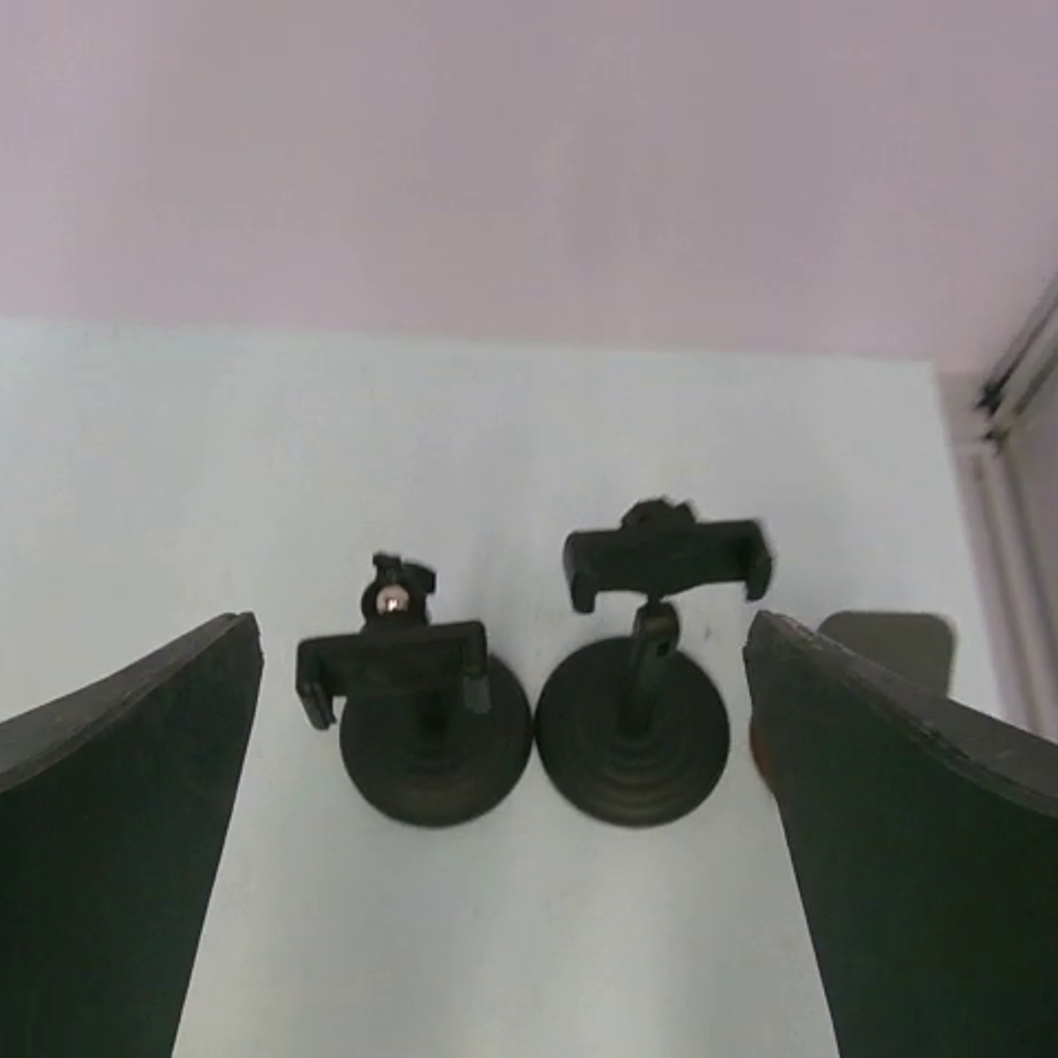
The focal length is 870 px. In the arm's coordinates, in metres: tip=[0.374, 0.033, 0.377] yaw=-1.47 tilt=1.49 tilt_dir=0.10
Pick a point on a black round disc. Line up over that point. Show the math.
Black round disc: at (622, 781)
Spot straight below the gripper: (540, 956)
Offset right in the image ≈ 0.047 m
Offset up in the image ≈ 0.084 m
Image right, in the arm's axes = (cos(yaw), sin(yaw)) = (cos(-1.47), sin(-1.47)) = (0.101, -0.995)
Image up, in the arm's axes = (-sin(yaw), cos(yaw)) = (0.995, 0.101)
Move = offset right · image right + offset up · image up = 0.047 · (0.101, -0.995) + 0.084 · (0.995, 0.101) = (0.088, -0.038) m
New position = tip + move = (0.374, 0.033) + (0.088, -0.038) = (0.462, -0.005) m
Length of the move = √(0.088² + (-0.038)²) = 0.096 m
Lined up already (within 0.02 m)? 0.096 ≥ 0.02, so no
